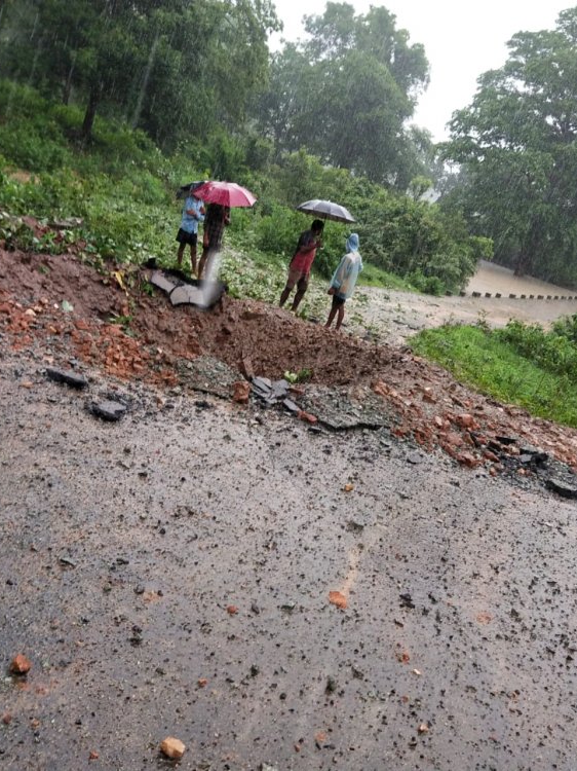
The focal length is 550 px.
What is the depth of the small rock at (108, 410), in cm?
438.3
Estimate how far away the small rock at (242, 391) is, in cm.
541.4
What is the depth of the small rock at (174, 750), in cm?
221.5
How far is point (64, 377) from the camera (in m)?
4.586
